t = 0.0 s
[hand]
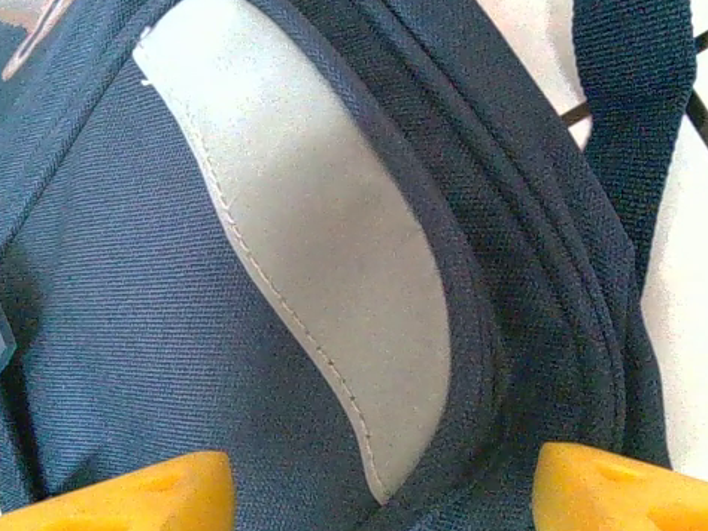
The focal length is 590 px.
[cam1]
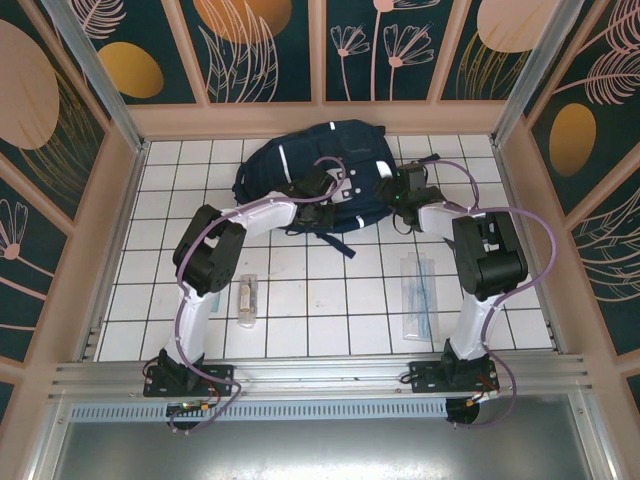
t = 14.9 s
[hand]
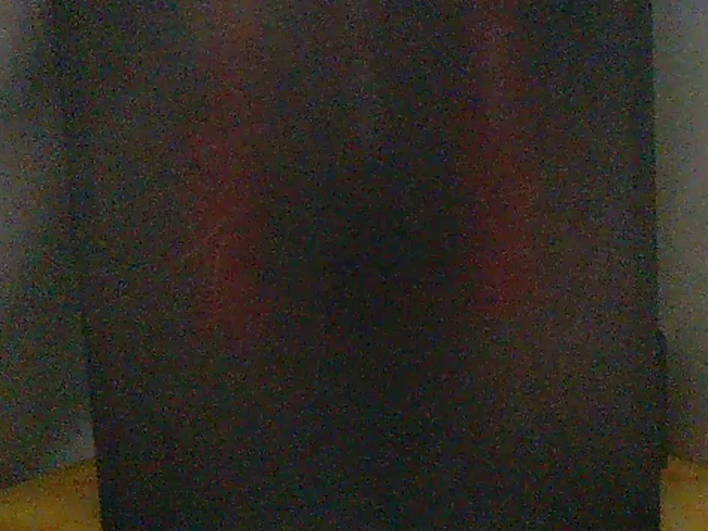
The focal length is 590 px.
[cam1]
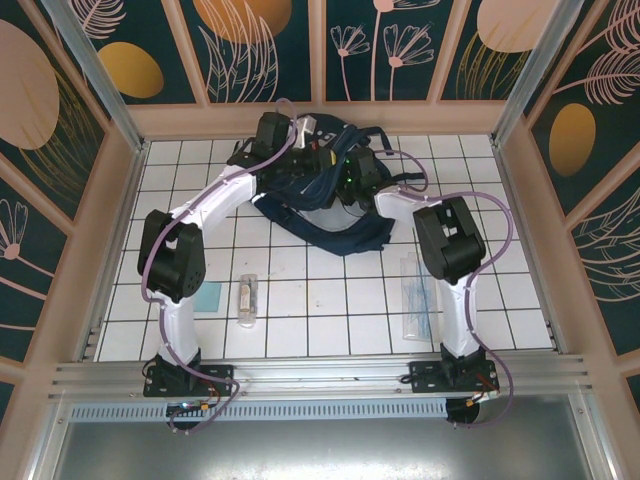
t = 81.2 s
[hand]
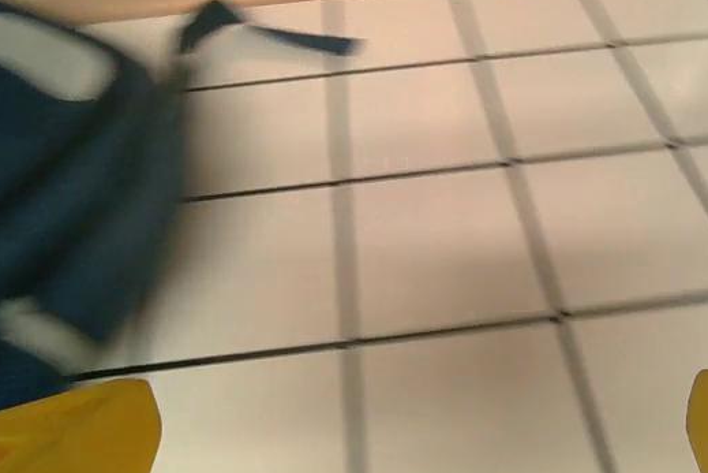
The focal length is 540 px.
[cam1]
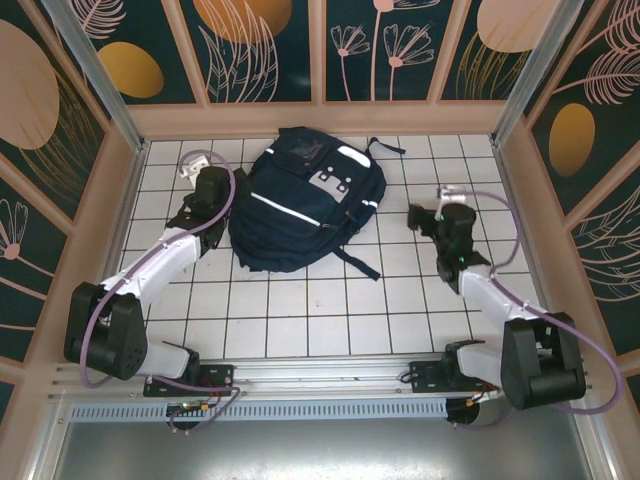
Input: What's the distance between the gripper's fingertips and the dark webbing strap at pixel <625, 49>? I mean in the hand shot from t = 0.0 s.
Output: 106 mm.
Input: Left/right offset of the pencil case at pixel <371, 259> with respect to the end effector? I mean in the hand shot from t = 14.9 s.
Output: Left: 2 mm.
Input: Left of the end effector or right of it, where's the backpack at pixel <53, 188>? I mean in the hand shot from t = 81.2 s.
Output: Left.
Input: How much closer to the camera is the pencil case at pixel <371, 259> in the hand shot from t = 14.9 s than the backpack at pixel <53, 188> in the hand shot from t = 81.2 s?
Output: 184 mm.
